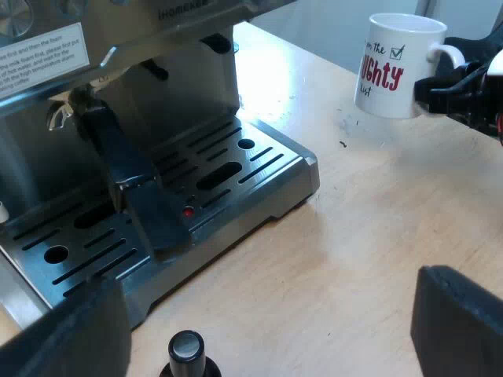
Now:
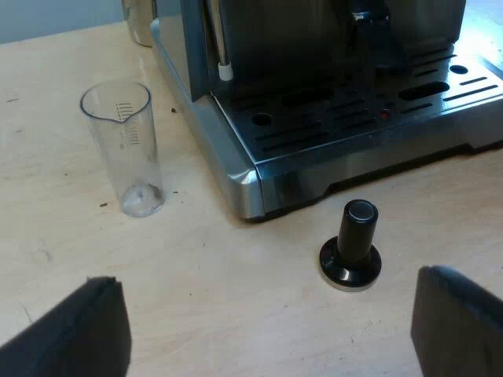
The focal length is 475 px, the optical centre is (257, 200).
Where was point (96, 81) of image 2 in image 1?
out of view
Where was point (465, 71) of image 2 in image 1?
[252, 144]
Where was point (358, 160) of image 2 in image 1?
[173, 270]
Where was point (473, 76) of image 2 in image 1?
[260, 148]
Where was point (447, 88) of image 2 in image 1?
[240, 168]
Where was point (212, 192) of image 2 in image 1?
hidden
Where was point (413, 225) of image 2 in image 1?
[242, 316]
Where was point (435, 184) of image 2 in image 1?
[252, 263]
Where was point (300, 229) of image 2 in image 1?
[131, 362]
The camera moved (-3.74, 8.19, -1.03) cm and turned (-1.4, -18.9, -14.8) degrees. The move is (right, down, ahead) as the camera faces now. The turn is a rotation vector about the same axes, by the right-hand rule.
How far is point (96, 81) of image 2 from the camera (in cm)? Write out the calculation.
Match in image 1: out of view, so can't triangulate
Depth by eye ≈ 57.3 cm
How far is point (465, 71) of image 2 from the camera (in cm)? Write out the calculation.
Match in image 1: (252, 144)
Lens distortion: small
Without the rotation = (252, 144) rotated by (1.4, 18.9, 14.8) degrees = (430, 150)
Parallax in y = 150 - 71 = 79 px
Pixels from centre = 150 - 200 = -50 px
Depth = (focal length * move down - pixels from centre * move ahead) / parallax = (475 * 8.19 - (-50) * (-1.03)) / 79 = (3890.25 - 51.5) / 79 = 3838.75 / 79 = 48.6 cm
